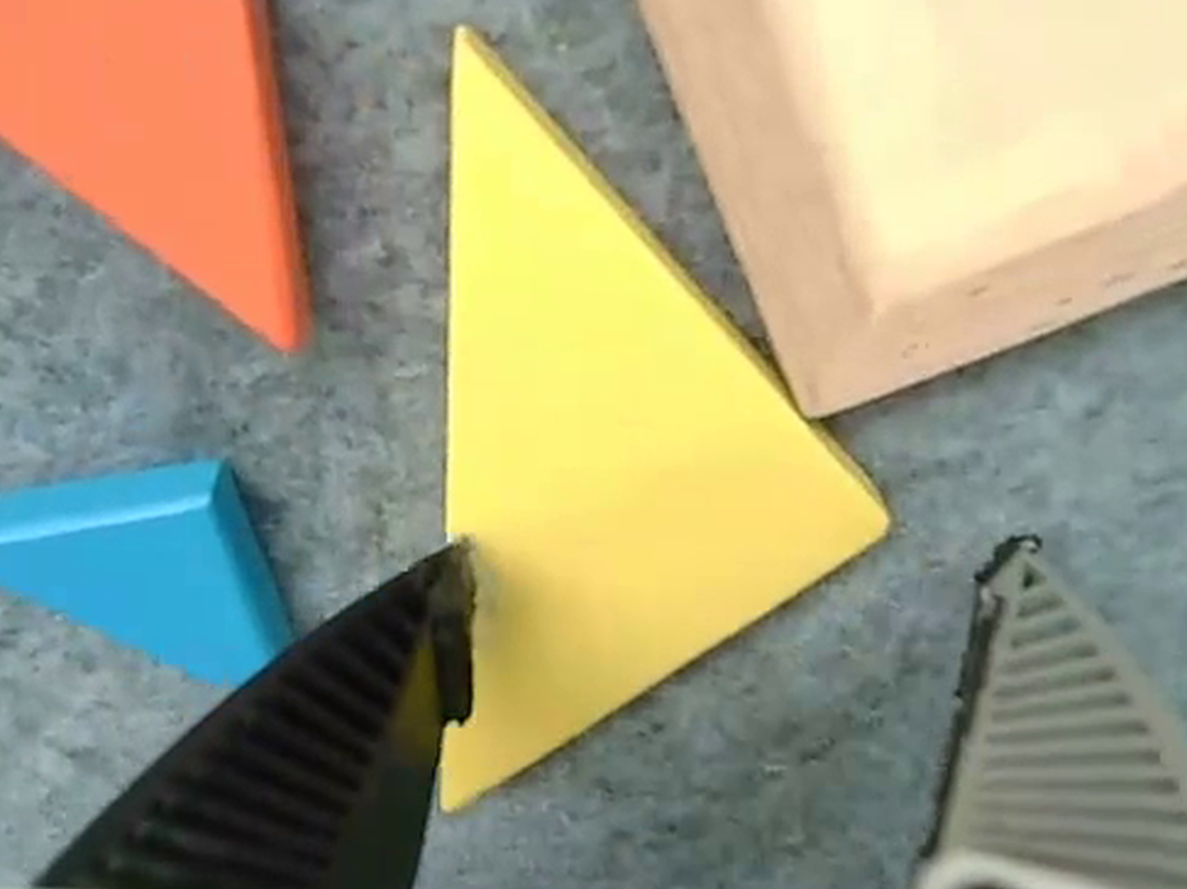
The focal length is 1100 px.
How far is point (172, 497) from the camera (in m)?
0.117
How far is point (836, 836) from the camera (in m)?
0.154
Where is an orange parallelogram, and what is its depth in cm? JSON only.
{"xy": [59, 37], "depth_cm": 9.1}
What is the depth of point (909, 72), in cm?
10.3
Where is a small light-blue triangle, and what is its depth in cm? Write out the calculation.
Location: (120, 555)
Edges: (84, 623), (155, 468)
Span in the image = √((155 - 84)² + (623 - 468)²) = 170 px
Actual span ≈ 2.0 cm
Depth = focal length · actual span / span in the image = 1100 · 2.0 / 170 = 12.9 cm
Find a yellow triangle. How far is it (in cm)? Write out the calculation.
Location: (609, 465)
Edges: (448, 419), (821, 425)
Span in the image = √((821 - 448)² + (425 - 419)²) = 373 px
Actual span ≈ 4.0 cm
Depth = focal length · actual span / span in the image = 1100 · 4.0 / 373 = 11.8 cm
